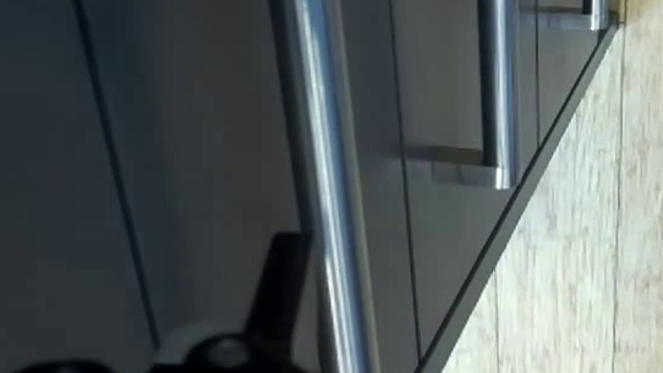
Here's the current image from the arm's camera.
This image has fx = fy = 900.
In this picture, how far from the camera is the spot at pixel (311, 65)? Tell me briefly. Estimated at 0.196m.
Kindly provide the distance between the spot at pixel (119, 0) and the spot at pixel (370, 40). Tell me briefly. Estimated: 0.133m.
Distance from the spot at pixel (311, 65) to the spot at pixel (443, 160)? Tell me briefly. About 0.192m apart.
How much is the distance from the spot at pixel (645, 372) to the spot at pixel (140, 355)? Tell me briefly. roughly 0.897m
